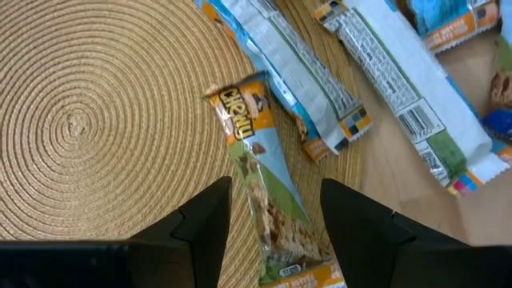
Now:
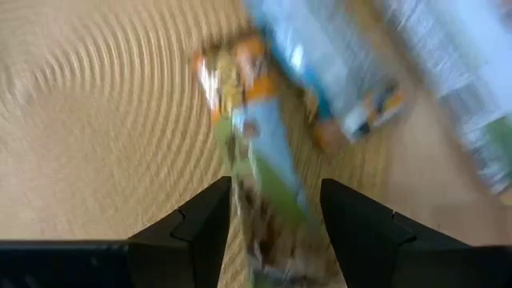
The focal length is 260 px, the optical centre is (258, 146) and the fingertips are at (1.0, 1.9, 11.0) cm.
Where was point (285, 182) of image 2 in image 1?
[285, 187]
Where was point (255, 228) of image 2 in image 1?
[265, 222]
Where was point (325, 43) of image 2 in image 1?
[309, 81]
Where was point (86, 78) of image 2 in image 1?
[126, 114]
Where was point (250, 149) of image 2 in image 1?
[258, 163]
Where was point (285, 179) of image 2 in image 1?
[285, 184]
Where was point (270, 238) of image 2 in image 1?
[277, 229]
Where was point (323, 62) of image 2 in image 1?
[309, 96]
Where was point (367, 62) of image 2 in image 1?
[342, 93]
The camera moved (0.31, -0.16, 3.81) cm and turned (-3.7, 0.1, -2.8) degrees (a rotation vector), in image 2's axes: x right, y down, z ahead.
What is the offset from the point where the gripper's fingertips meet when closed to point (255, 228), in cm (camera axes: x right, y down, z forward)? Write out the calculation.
Match in image 1: (265, 222)
Lens distortion: small
Without the rotation = (265, 222) rotated by (3.7, -0.1, 2.8) degrees = (261, 204)
Shift in y = 204 - 228 = -24 px
Pixels from centre = 204 - 146 = 58 px
Depth = (focal length · move down - pixels from centre · move ahead) / shift = (260 · (-0.16) - 58 · 3.81) / (-24) = (-41.6 - 220.98) / (-24) = -262.58 / (-24) = 10.9 cm
Right of the camera = (x - centre x) · depth / focal length = (255 - 258) · 10.9 / 260 = -0.1 cm
Down from the camera = (y - centre y) · depth / focal length = (228 - 146) · 10.9 / 260 = 3.4 cm
Offset = (right, down, depth) - fingertips = (-0.1, 3.4, 10.9) - (1.0, 1.9, 11.0) = (-1.1, 1.5, -0.1) cm
Would the fingertips close on that exact spot? maybe
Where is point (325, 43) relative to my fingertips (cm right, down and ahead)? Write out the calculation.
Match in image 1: (309, 81)
Lens distortion: small
Without the rotation = (309, 81) rotated by (3.7, -0.1, 2.8) degrees = (313, 66)
Shift in y = 66 - 43 = 23 px
Pixels from centre = 66 - 146 = -80 px
Depth = (focal length · move down - pixels from centre · move ahead) / shift = (260 · (-0.16) - (-80) · 3.81) / 23 = (-41.6 - (-304.8)) / 23 = 263.2 / 23 = 11.4 cm
Right of the camera = (x - centre x) · depth / focal length = (325 - 258) · 11.4 / 260 = 2.9 cm
Down from the camera = (y - centre y) · depth / focal length = (43 - 146) · 11.4 / 260 = -4.5 cm
Offset = (right, down, depth) - fingertips = (2.9, -4.5, 11.4) - (1.0, 1.9, 11.0) = (1.9, -6.4, 0.4) cm
Would the fingertips close on that exact spot? no
